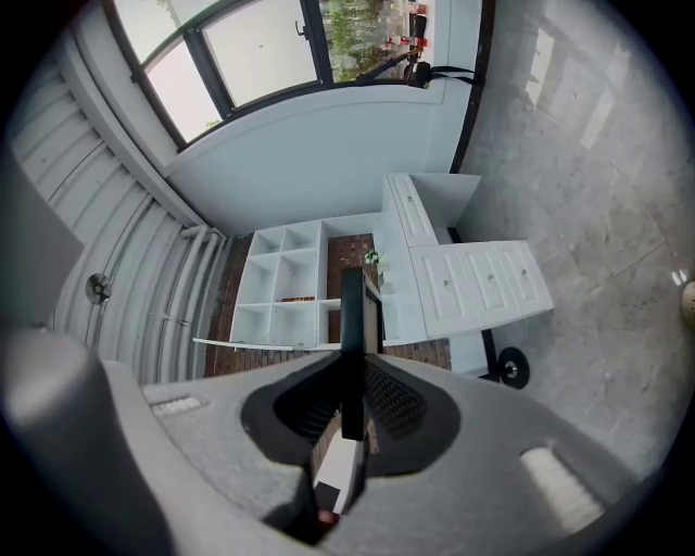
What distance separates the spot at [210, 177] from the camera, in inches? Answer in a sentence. The camera sees the spot at [210, 177] at a depth of 45.7 in.
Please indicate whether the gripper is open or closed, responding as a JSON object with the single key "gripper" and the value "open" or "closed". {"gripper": "closed"}
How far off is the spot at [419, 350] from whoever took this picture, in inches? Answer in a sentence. The spot at [419, 350] is at a depth of 46.0 in.
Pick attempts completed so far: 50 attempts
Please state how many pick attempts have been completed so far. 50 attempts
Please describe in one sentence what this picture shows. The picture is a wide-angle view past a gripper into a room with white shelving and drawers, dark-framed windows and a shiny grey floor.
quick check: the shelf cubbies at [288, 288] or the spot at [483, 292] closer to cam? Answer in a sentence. Depth-wise, of the shelf cubbies at [288, 288] and the spot at [483, 292], the nearer is the spot at [483, 292].
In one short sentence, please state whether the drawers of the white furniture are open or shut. The drawers are shut.
